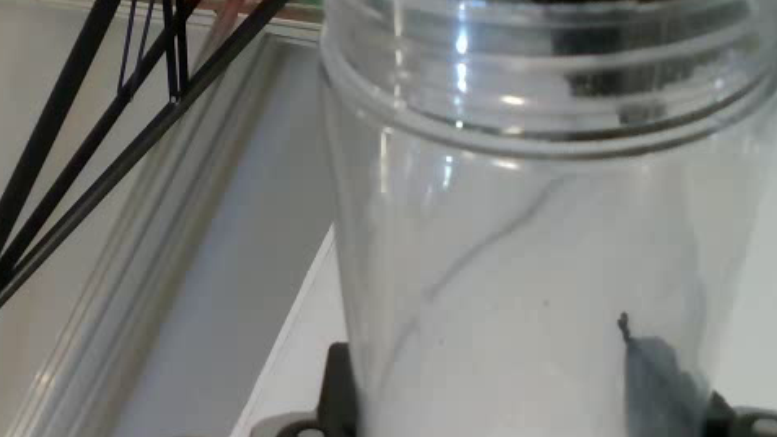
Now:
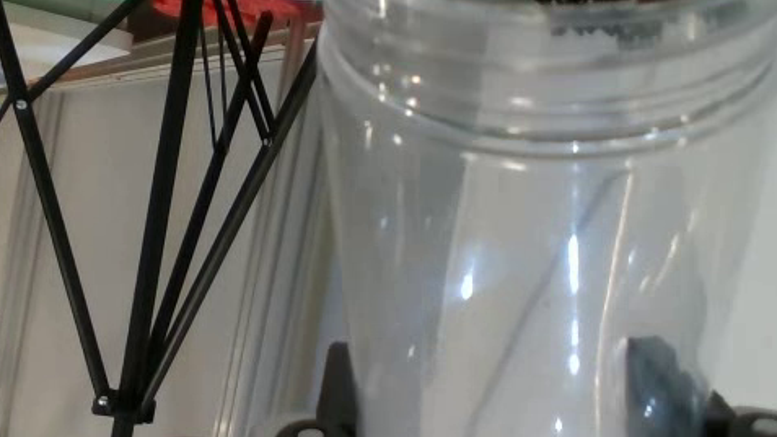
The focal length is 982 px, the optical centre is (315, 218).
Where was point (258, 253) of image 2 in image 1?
[133, 209]
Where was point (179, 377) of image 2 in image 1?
[16, 312]
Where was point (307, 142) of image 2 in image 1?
[215, 111]
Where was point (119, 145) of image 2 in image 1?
[19, 63]
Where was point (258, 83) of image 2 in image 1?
[181, 41]
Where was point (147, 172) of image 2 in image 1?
[41, 97]
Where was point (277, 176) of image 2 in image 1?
[174, 139]
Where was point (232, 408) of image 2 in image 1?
[62, 356]
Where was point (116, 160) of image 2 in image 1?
[11, 77]
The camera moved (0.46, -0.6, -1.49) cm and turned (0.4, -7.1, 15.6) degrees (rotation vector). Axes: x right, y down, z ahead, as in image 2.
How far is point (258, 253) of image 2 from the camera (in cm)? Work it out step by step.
Match in image 1: (133, 209)
Lens distortion: small
Corrected for the turn = (133, 209) rotated by (-0.4, 7.1, -15.6) degrees = (260, 248)
Shift in y = 248 - 253 = -5 px, too small to triangulate
Estimated depth ≈ 117.4 cm
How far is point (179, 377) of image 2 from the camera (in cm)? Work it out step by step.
Match in image 1: (16, 312)
Lens distortion: small
Corrected for the turn = (16, 312) rotated by (-0.4, 7.1, -15.6) degrees = (179, 375)
Shift in y = 375 - 377 = -2 px, too small to triangulate
Estimated depth ≈ 152.3 cm
